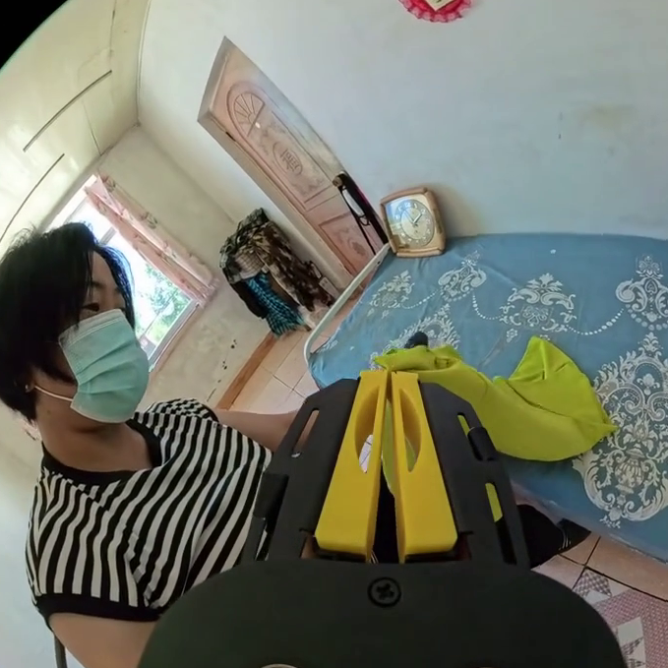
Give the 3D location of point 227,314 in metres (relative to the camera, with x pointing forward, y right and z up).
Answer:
(3.135, -1.233, 0.247)

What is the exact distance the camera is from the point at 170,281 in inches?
113.91

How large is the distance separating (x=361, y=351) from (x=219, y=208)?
9.055 feet

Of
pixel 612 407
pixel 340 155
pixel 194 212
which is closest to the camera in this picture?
pixel 612 407

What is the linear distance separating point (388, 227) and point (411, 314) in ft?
2.10

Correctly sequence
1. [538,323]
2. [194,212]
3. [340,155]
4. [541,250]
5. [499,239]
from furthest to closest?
[194,212]
[340,155]
[499,239]
[541,250]
[538,323]

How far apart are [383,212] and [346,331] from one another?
2.307 feet

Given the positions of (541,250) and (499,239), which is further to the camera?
(499,239)

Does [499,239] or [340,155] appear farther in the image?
[340,155]

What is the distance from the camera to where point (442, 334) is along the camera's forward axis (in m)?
0.94

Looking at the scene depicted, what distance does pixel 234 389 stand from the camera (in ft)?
10.48

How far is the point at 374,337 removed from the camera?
3.905ft

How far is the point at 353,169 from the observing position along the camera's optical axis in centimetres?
143.8

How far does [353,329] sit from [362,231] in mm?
804

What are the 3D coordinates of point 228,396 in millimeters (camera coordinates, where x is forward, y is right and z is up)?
(3177, -1285, -713)

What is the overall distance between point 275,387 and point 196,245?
5.988ft

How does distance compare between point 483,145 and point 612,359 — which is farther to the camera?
point 483,145

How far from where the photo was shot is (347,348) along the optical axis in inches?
49.66

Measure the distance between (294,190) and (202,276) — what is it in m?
1.47

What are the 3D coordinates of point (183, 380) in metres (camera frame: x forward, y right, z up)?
(3.014, -1.788, -0.479)

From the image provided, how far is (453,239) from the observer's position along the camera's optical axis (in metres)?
1.31

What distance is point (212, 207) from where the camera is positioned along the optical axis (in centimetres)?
291.7

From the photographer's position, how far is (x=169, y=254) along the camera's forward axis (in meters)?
2.74
